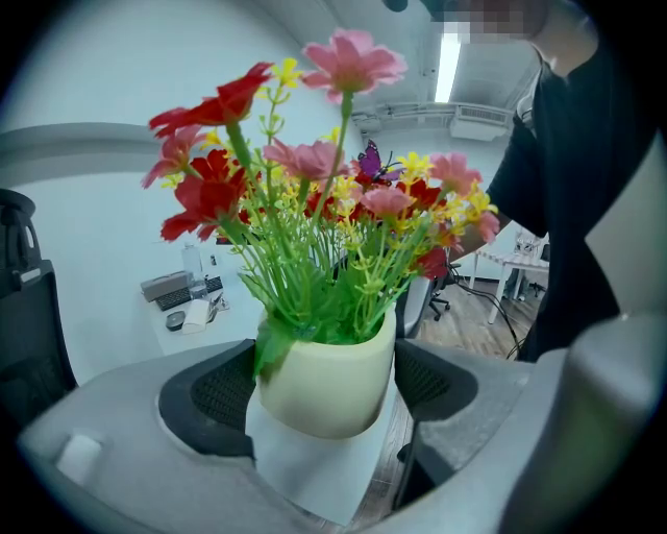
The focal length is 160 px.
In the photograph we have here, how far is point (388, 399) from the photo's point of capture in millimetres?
196

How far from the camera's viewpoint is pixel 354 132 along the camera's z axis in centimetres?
232.2

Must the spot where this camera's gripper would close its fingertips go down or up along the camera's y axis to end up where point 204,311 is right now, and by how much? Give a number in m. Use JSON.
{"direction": "down", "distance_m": 0.094}

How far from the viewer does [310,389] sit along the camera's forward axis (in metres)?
0.058

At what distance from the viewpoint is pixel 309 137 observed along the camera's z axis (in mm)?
1243

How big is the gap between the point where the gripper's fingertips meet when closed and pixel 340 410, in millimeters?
54

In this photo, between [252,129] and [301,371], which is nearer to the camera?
[301,371]

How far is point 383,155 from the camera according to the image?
2752 mm

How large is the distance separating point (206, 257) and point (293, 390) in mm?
967

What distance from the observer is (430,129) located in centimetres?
223.1

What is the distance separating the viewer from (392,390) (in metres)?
0.214

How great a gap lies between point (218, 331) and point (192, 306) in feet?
0.523

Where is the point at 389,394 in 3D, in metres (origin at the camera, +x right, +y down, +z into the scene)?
(0.095, 0.215, 0.205)

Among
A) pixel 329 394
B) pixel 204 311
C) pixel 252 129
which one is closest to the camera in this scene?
pixel 329 394

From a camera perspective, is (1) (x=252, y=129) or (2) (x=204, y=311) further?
(1) (x=252, y=129)

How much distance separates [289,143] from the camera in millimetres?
1046

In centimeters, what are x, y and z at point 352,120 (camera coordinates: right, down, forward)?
(38.1, -251.9, 220.3)

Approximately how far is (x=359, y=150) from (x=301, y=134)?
6.190 feet

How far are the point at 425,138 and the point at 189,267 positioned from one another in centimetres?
387.6

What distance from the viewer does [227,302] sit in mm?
467

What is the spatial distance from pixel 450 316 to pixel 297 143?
2.332m

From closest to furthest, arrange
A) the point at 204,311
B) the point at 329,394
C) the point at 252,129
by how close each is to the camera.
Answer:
the point at 329,394, the point at 204,311, the point at 252,129

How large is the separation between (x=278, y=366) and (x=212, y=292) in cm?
69.8

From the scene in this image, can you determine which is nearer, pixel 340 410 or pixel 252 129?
pixel 340 410

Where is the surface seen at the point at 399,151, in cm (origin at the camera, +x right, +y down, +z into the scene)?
(135.6, -221.4, 260.2)

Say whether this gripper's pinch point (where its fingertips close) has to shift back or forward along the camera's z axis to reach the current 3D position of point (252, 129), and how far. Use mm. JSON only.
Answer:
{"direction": "forward", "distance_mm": 630}

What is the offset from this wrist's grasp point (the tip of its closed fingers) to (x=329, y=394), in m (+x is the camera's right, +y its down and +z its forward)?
(-0.009, 0.004, -0.052)
